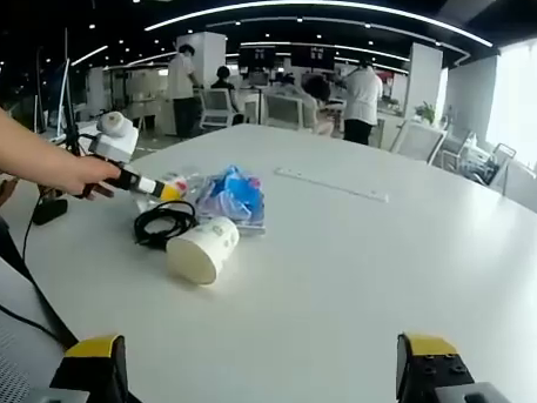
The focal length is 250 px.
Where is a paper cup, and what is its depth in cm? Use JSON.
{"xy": [199, 253], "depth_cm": 28.5}
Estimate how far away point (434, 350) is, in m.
0.077
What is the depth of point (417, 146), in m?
1.354
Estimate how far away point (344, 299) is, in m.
0.297
